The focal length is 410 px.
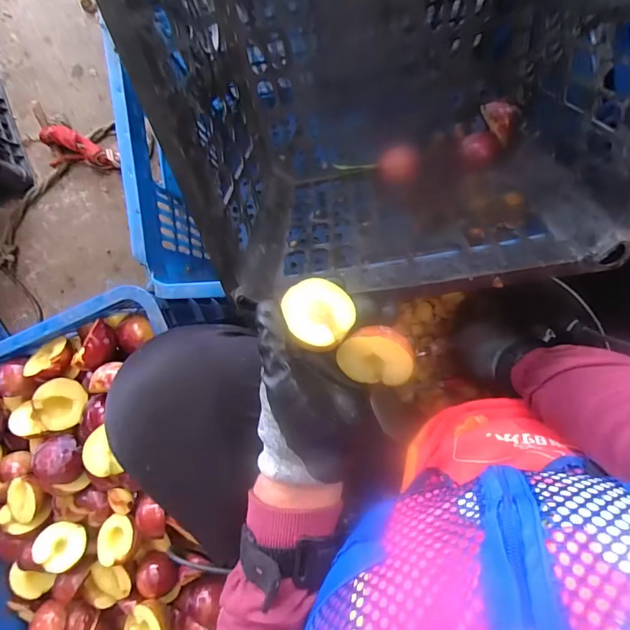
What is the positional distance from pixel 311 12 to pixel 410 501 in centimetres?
50.4

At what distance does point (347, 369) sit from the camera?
1.007 feet

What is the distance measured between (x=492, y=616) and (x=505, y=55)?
0.494 meters

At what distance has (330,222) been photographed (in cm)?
48.0

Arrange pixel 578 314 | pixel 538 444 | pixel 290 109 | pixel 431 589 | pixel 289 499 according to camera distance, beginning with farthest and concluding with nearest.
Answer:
pixel 290 109 > pixel 578 314 > pixel 538 444 > pixel 289 499 > pixel 431 589

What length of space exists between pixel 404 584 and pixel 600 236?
0.991ft

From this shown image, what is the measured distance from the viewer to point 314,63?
1.611ft

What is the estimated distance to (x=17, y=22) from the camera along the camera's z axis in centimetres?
99.6

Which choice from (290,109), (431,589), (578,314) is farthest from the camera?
(290,109)

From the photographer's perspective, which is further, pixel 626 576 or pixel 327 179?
pixel 327 179

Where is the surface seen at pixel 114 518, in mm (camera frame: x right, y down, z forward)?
(-233, 236, 475)

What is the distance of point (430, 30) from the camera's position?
45.0 centimetres

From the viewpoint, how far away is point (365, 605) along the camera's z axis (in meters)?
0.211

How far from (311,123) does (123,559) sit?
0.565 metres

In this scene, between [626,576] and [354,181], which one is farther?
[354,181]

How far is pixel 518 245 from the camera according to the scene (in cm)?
37.7

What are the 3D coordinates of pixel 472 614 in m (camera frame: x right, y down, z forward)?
(0.069, 0.131, 0.179)

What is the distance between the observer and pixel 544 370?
0.407m

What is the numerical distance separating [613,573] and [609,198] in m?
0.282

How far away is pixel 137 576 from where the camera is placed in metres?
0.466

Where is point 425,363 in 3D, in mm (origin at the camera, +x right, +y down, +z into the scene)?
(175, 77, 650)

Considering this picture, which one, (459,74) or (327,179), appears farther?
(327,179)

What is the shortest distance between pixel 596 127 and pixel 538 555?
330 mm
